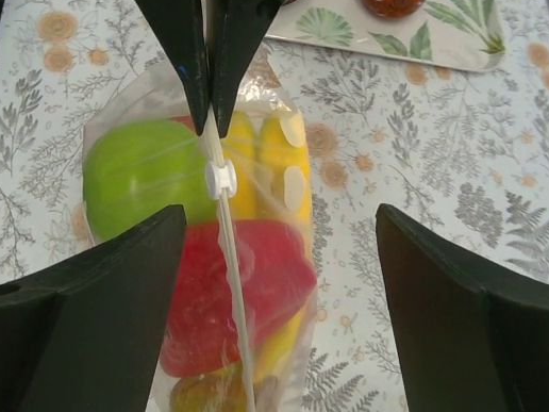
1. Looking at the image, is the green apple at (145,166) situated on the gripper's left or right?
Pretty sure it's left.
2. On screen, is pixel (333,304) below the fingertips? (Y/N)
Y.
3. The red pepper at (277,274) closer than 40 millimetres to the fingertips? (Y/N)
N.
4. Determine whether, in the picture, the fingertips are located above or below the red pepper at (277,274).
In the picture, the fingertips are above the red pepper at (277,274).
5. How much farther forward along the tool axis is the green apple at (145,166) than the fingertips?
0.057 metres forward.
